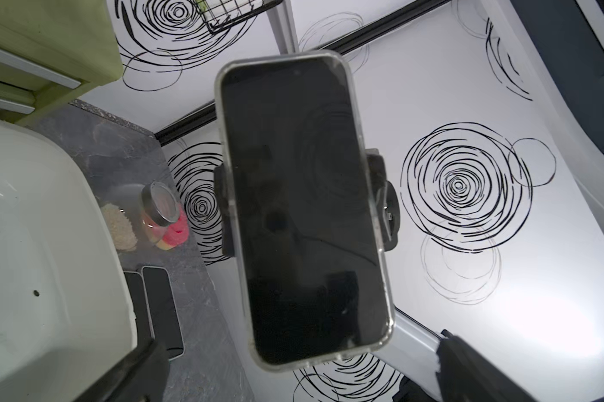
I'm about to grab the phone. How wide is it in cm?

7.7

